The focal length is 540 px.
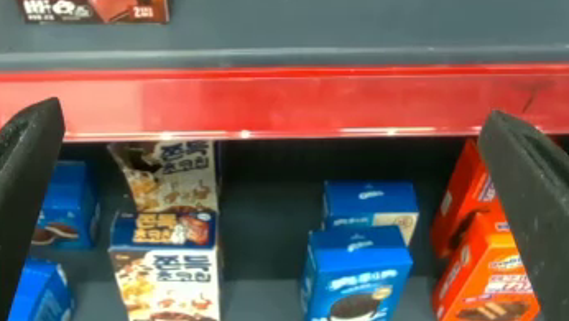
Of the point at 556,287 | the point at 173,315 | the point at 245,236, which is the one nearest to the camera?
the point at 556,287

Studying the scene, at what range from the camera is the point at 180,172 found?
25.86 inches

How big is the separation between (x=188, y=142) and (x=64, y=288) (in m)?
0.21

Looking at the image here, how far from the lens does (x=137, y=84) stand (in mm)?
294

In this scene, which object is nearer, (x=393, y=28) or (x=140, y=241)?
(x=393, y=28)

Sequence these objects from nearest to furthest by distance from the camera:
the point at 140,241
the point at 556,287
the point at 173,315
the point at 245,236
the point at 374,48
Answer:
the point at 556,287
the point at 374,48
the point at 140,241
the point at 173,315
the point at 245,236

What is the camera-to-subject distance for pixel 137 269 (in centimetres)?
53.9

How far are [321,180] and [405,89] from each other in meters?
0.48

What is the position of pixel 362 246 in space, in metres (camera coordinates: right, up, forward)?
(0.074, -0.085, 0.566)

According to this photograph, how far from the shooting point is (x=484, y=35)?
12.95 inches

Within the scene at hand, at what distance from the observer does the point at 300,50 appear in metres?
0.31

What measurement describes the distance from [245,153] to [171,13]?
0.47 m

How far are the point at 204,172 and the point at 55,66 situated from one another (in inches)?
15.07

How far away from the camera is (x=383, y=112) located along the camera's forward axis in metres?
0.32

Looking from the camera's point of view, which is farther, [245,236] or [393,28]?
[245,236]

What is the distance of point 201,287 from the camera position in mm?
570

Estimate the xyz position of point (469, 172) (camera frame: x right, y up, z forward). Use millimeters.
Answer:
(194, -12, 622)

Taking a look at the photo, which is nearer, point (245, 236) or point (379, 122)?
point (379, 122)

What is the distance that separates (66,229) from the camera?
65.6 centimetres

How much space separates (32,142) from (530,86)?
0.946 feet

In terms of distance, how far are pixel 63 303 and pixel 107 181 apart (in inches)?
8.12

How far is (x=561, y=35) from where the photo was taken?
0.33m

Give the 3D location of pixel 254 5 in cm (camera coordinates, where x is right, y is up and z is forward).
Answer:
(-2.1, 9.6, 33.9)
